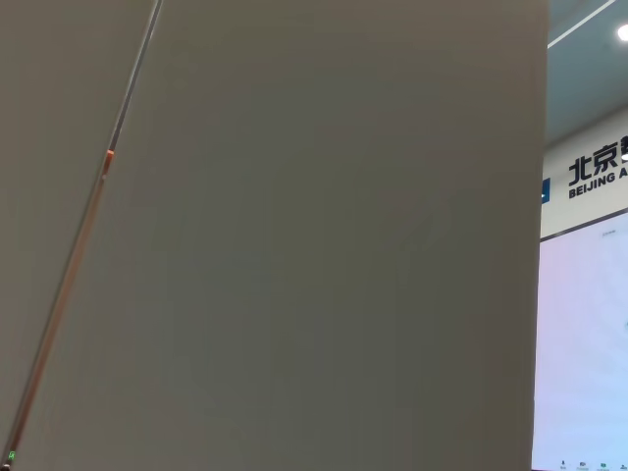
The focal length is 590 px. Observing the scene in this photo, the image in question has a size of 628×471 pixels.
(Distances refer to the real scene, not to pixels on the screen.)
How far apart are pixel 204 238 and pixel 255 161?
0.078 m

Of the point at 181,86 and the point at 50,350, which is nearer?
the point at 50,350

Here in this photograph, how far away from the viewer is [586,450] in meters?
5.099

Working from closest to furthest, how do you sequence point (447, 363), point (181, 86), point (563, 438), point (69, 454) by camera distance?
1. point (69, 454)
2. point (181, 86)
3. point (447, 363)
4. point (563, 438)

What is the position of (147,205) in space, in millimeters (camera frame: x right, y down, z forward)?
(-123, -23, 424)

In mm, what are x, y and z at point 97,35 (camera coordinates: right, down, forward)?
(-162, -146, 436)

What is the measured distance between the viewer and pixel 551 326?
5.678 metres

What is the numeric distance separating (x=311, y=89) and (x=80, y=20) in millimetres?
185

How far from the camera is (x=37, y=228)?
0.388 metres

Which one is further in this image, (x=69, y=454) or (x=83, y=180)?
(x=83, y=180)

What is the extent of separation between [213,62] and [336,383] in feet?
0.886

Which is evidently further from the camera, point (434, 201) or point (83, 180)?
point (434, 201)

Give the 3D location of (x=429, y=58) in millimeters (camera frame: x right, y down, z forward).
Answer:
(105, -173, 579)

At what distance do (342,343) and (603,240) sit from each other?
18.484 feet

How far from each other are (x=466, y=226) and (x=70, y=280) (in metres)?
0.343

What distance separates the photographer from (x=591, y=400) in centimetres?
512.2

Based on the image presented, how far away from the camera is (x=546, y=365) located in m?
5.632

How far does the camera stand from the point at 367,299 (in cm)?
49.0

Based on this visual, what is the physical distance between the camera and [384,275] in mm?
503

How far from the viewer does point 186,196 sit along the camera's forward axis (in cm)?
43.9

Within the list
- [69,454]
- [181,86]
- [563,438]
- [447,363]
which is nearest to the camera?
[69,454]

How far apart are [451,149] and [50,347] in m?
0.382

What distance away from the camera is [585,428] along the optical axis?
5134 mm
